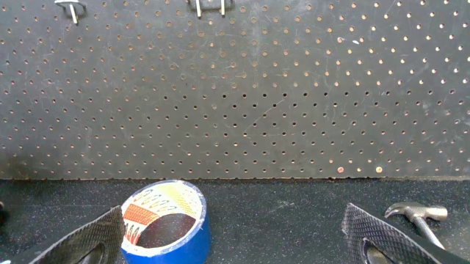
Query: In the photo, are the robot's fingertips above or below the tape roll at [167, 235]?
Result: above
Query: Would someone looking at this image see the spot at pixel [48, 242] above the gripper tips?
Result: no
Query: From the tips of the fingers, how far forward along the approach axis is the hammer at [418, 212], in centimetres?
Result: 12.0 cm
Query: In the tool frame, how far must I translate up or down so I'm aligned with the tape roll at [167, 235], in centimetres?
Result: down by 14.7 cm
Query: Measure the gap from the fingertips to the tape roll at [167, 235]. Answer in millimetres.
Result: 194 mm
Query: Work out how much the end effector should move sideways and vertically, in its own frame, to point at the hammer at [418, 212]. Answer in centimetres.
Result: right by 20.0 cm; down by 12.5 cm
